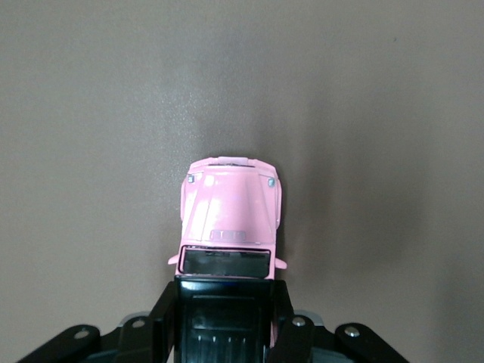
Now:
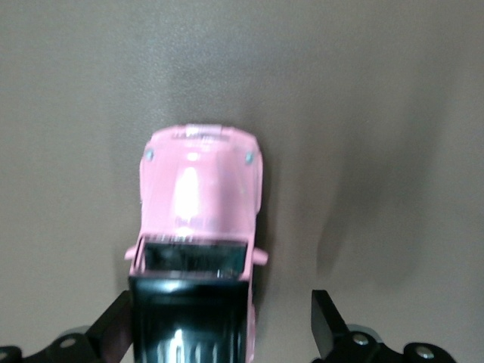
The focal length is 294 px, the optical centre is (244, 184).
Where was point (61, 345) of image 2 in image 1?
on the gripper
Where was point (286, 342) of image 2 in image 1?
out of view
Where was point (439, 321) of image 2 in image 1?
out of view
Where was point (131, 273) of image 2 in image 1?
moved
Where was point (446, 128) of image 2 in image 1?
out of view
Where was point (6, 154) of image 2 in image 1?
out of view
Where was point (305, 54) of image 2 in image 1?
out of view
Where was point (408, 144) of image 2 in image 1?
out of view
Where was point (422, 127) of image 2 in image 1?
out of view
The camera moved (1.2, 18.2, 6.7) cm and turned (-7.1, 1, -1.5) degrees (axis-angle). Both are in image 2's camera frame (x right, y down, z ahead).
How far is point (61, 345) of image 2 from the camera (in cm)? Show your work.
Same point in image 1: it moves with the camera, so can't triangulate
Estimated depth ≈ 10.2 cm
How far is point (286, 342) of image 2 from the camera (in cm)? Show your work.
Same point in image 1: out of view, so can't triangulate
Estimated depth ≈ 16.4 cm
